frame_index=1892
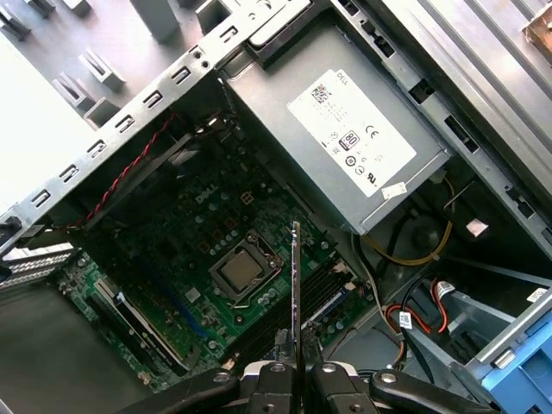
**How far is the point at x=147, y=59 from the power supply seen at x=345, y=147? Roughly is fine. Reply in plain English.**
Somewhere around 26 centimeters.

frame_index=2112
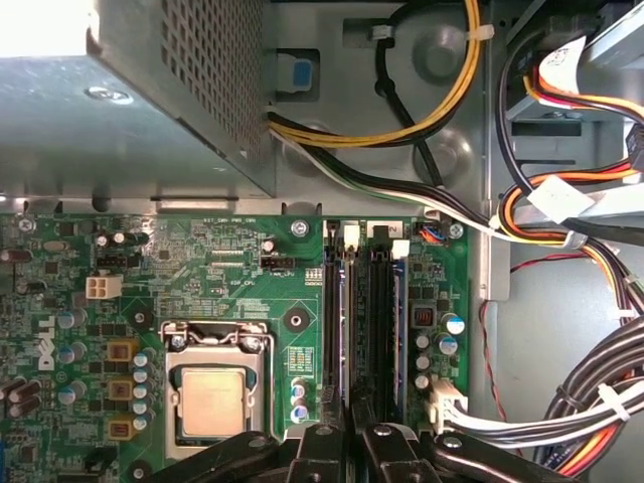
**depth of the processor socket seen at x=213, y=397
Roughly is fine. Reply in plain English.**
The camera is 18 centimeters from the processor socket seen at x=213, y=397.

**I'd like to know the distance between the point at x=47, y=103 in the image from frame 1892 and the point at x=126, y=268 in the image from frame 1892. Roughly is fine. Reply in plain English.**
21 centimeters or so.

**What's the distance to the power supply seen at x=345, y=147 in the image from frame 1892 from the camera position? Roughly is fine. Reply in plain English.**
Around 22 centimeters.

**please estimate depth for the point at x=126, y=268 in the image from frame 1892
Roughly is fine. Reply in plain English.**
The camera is 32 centimeters from the point at x=126, y=268 in the image from frame 1892.

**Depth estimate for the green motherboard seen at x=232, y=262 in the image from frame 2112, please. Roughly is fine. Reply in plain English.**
19 centimeters, roughly.

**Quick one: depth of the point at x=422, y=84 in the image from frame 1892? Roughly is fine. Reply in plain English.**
Roughly 21 centimeters from the viewpoint.

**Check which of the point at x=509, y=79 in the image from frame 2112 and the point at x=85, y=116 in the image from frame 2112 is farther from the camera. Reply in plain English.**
I think the point at x=509, y=79 in the image from frame 2112.

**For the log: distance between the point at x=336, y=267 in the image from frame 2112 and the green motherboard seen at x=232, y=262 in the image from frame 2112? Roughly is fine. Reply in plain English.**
They're about 5 centimeters apart.

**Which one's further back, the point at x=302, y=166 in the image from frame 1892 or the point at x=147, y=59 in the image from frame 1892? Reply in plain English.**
The point at x=147, y=59 in the image from frame 1892 is further.

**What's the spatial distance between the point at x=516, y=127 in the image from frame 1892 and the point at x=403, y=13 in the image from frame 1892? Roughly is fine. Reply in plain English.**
26 centimeters

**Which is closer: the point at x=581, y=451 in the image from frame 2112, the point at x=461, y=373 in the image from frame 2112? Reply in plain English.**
The point at x=581, y=451 in the image from frame 2112, it seems.

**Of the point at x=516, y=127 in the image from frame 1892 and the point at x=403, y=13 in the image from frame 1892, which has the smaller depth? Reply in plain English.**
Looks like the point at x=403, y=13 in the image from frame 1892.

